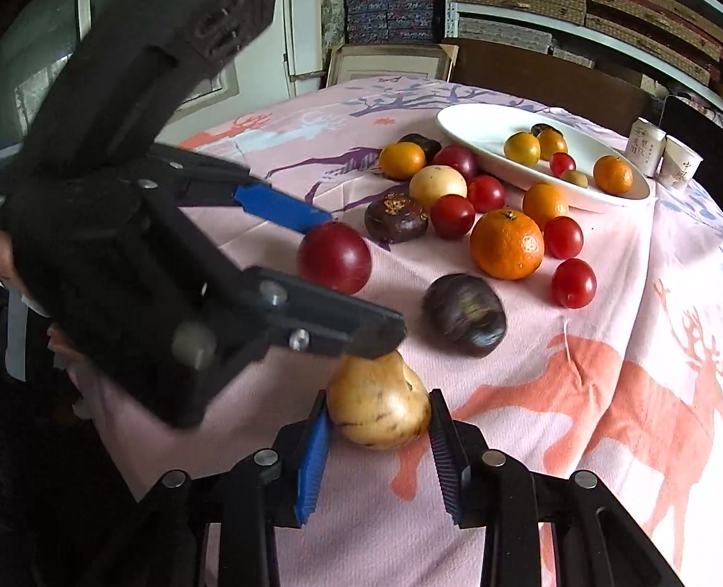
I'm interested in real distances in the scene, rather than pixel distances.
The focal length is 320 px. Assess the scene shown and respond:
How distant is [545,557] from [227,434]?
0.460 feet

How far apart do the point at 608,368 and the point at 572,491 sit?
0.109 meters

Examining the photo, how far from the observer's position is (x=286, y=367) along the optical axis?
5.60 inches

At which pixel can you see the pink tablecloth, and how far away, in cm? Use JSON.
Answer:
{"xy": [636, 457], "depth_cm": 9.0}

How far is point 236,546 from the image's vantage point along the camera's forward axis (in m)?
0.043

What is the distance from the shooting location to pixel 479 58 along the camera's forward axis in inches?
38.47

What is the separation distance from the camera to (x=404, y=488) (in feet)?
0.324

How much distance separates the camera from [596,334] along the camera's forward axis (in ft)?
0.467

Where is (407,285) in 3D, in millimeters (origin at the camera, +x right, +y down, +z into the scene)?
(26, -4, 177)

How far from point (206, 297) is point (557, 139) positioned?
0.362 m

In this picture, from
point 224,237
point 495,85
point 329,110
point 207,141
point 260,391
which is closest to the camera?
point 260,391

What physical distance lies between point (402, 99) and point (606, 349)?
534 mm

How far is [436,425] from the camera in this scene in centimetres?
9.6

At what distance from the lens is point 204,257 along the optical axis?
0.067 m

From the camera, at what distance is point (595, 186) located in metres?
0.259

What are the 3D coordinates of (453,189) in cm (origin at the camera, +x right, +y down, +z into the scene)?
(6.4, -7.5, 21.1)

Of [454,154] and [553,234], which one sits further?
[454,154]

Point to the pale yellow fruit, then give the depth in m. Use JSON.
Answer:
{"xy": [379, 406], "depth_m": 0.097}

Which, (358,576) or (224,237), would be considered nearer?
(358,576)
